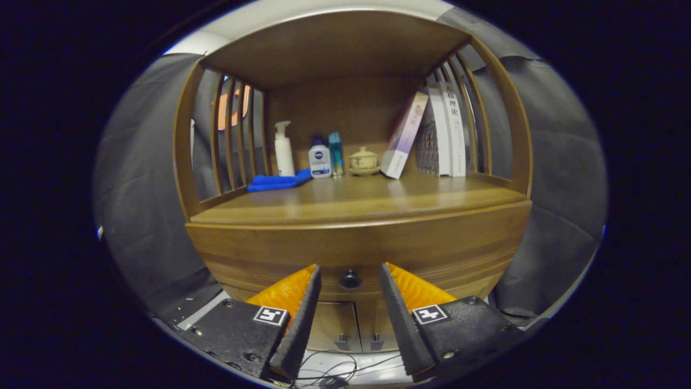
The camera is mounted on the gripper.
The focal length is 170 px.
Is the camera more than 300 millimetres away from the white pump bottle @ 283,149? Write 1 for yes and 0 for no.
1
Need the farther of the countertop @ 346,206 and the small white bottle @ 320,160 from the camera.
That's the small white bottle.
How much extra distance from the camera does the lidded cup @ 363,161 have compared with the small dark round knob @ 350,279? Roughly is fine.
The lidded cup @ 363,161 is 251 millimetres farther back.
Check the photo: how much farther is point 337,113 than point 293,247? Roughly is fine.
294 millimetres more distance.
